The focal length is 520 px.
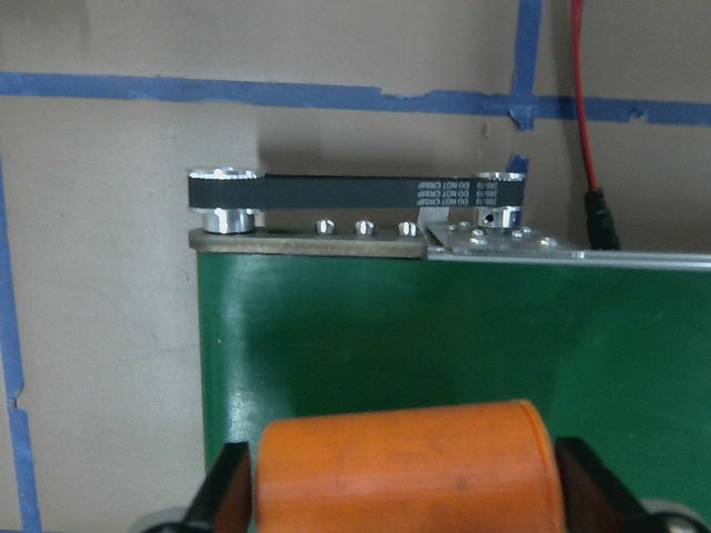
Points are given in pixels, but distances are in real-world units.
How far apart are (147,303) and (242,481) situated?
0.460ft

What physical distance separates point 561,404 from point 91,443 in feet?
0.758

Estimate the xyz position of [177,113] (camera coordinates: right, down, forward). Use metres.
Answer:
(-0.081, -0.069, 0.229)

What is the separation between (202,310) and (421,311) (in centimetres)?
7.6

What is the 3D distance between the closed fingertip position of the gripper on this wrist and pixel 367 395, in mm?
29

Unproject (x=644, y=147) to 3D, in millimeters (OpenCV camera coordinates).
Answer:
(130, -55, 234)

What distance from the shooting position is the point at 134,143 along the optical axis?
23.2cm

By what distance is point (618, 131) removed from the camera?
232 mm

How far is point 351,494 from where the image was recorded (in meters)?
0.136

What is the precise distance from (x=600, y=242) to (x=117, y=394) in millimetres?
247

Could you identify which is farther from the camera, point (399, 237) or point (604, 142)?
point (604, 142)

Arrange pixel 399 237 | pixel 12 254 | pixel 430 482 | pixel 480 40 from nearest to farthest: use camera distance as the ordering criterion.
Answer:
pixel 430 482 → pixel 399 237 → pixel 480 40 → pixel 12 254

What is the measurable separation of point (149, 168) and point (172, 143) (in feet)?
0.052

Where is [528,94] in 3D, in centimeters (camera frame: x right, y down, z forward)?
(7.5, -7.7, 22.8)

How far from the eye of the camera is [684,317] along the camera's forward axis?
0.590 feet

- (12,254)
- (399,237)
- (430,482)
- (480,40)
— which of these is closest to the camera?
(430,482)

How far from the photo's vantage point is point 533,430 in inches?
5.62

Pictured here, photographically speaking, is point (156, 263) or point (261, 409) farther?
point (156, 263)

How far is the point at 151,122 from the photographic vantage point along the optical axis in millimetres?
230

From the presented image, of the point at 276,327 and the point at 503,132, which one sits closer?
the point at 276,327

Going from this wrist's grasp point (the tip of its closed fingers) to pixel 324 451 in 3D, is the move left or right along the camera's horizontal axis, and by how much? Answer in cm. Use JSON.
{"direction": "left", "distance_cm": 2.2}

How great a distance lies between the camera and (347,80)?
22.6 cm

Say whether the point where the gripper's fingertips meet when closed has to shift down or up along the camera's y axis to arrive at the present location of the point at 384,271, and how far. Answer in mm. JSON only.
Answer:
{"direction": "up", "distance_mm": 56}

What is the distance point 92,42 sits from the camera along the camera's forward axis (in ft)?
0.729

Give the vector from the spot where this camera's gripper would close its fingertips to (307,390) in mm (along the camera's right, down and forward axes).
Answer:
(-31, -14, 24)

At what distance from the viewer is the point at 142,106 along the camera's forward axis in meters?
0.228

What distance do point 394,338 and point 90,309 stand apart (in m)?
0.160
